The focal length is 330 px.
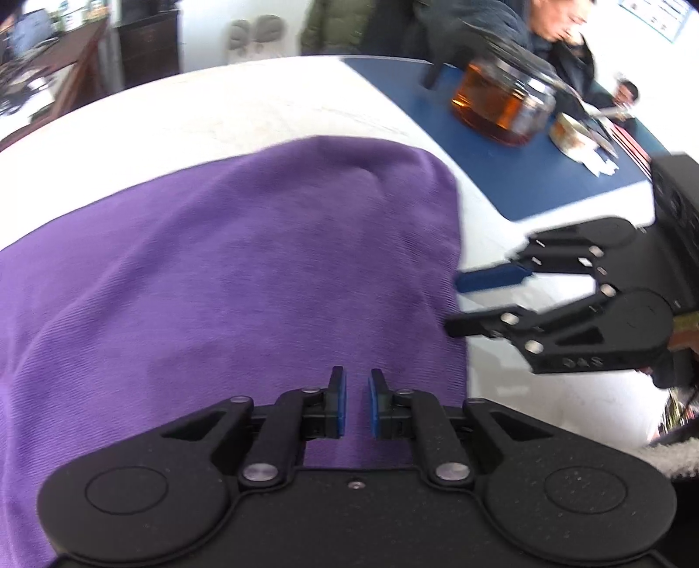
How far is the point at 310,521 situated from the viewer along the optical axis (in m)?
0.046

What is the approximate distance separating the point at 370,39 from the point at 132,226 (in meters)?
1.002

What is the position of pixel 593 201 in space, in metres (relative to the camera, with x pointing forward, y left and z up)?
(0.387, -0.365, 0.148)

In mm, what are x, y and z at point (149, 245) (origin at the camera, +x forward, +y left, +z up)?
(194, 146, 36)

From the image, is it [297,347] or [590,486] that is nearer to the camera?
[590,486]

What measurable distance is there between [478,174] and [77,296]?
1.279 feet

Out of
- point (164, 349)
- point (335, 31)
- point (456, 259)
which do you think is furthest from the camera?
point (335, 31)

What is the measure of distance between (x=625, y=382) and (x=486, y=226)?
0.219 meters

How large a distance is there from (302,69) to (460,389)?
0.444 m

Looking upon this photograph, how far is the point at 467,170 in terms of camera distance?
321mm

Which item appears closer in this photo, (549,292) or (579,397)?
(579,397)

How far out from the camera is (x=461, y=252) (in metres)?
0.254

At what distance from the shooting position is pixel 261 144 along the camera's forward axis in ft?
0.894

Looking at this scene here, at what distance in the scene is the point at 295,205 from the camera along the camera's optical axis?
23.8 centimetres

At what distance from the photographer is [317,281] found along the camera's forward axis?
0.210m

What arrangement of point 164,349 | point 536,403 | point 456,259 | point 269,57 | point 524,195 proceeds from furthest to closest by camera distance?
point 269,57 > point 524,195 > point 456,259 > point 536,403 > point 164,349

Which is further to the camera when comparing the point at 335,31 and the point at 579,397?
the point at 335,31

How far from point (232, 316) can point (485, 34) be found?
41.8 cm

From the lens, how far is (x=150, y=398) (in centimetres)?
15.1

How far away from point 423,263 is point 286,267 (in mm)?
100

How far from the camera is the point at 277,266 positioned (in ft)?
0.686

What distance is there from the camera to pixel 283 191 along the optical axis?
242mm

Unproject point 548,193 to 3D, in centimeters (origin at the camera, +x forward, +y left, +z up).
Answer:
(35.0, -24.7, 13.3)
